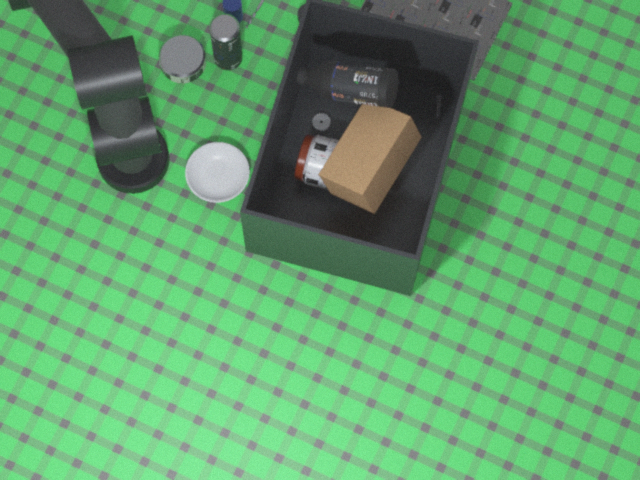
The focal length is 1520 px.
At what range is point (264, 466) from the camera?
256.3cm

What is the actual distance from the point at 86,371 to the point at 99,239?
237 mm

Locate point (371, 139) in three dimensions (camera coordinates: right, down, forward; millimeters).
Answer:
(86, -168, 2547)

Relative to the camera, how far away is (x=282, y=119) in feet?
8.629

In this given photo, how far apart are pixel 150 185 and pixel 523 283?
0.678 meters

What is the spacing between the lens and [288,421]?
8.484ft

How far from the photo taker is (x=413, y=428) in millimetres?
2583

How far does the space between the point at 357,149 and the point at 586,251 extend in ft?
1.508

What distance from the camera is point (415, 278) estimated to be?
263.4cm

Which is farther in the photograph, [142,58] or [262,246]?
[142,58]

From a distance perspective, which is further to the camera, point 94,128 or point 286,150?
point 286,150

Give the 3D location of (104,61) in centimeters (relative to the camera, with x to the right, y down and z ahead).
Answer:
(-33.9, -28.1, 239.5)

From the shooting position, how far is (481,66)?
109.51 inches

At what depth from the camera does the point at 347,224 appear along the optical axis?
2688 millimetres

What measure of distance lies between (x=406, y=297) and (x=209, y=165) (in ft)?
1.391

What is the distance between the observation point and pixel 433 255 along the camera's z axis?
2.674m

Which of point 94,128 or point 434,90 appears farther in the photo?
point 434,90
